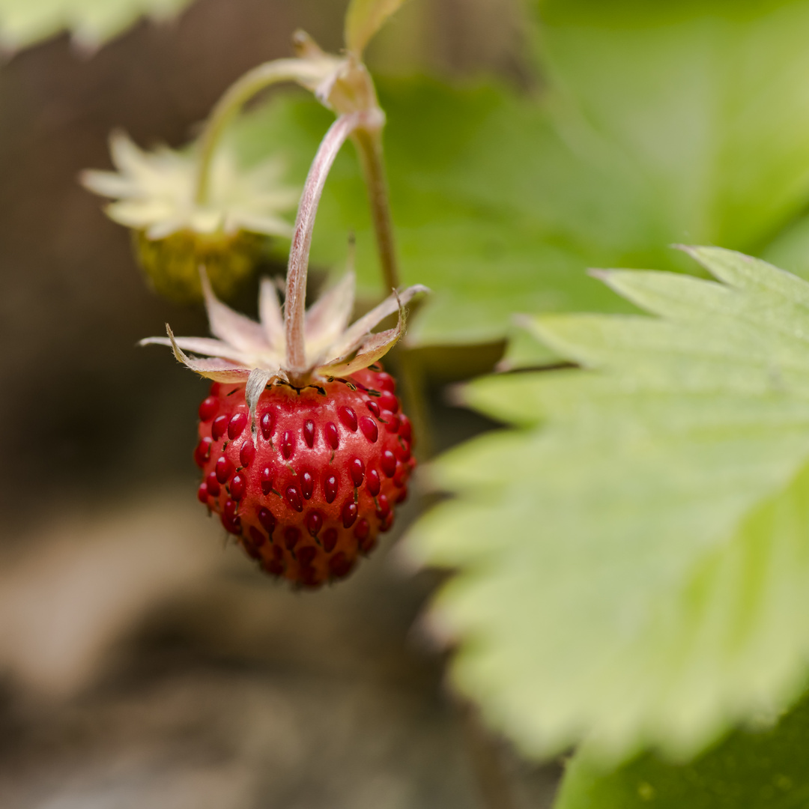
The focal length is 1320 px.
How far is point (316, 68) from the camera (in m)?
0.078
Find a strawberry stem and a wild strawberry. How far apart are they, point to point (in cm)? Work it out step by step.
Strawberry stem: at (308, 225), depth: about 7.0 cm
Wild strawberry: at (301, 413), depth: about 7.1 cm
Difference in the image plane: about 1.0 cm
Depth difference = 7.1 - 7.0 = 0.1 cm
Distance = sqrt(difference in the image plane^2 + depth difference^2) = sqrt(1.0^2 + 0.1^2) = 1.0 cm
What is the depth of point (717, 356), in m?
0.069
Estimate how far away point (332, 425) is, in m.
0.071
